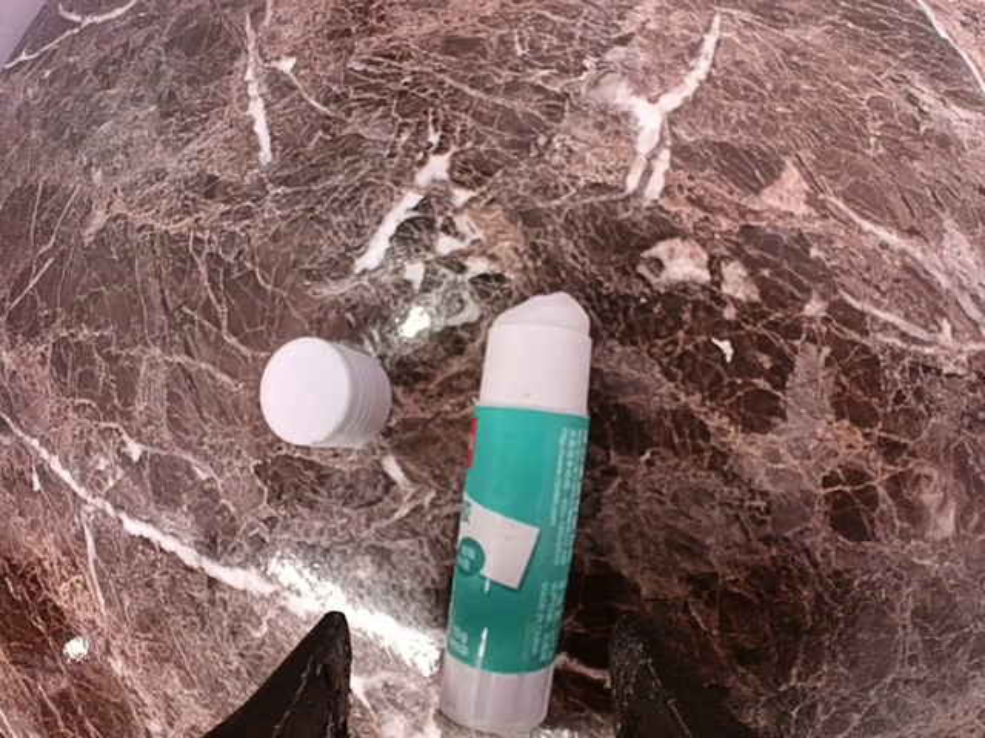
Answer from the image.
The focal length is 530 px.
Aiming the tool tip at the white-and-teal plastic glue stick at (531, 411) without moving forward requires 0.01 meters right and 0.04 meters up.
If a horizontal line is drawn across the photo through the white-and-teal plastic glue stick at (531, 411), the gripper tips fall below it.
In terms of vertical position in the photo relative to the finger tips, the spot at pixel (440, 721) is further down.
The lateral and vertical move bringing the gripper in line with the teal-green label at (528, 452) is 0.01 meters right and 0.03 meters up.
